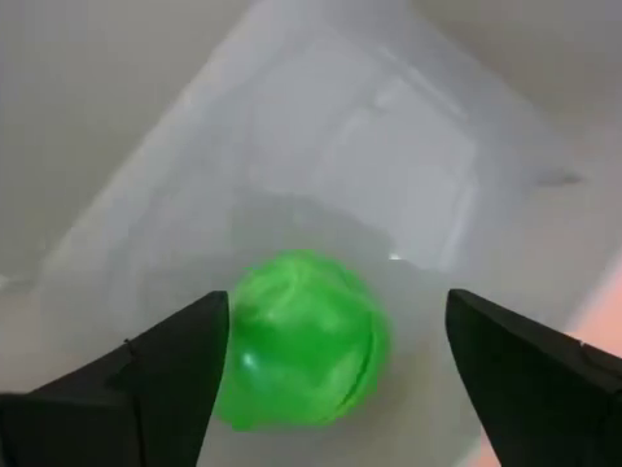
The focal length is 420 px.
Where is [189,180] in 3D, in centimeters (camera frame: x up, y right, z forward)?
(1.9, -4.3, 14.7)

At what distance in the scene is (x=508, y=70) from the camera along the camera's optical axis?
0.144m

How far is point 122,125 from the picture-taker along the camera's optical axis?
0.433 feet

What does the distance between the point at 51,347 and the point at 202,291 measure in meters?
0.055

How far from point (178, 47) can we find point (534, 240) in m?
0.144

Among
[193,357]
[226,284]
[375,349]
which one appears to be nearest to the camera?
[193,357]

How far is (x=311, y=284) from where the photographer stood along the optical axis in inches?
4.55

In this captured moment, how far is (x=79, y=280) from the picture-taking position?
14.3 cm

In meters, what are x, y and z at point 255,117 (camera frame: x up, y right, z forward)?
(0.042, -0.020, 0.149)

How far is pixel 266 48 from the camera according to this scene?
5.91 inches

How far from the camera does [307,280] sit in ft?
0.381

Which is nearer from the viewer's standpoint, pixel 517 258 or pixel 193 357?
pixel 193 357

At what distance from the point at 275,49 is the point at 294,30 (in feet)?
0.033

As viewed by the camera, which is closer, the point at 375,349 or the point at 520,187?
the point at 375,349

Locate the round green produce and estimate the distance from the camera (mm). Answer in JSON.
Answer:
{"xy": [301, 340], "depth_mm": 111}

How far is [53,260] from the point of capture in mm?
141

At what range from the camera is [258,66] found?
0.150 metres

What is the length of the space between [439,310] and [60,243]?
13.7 cm
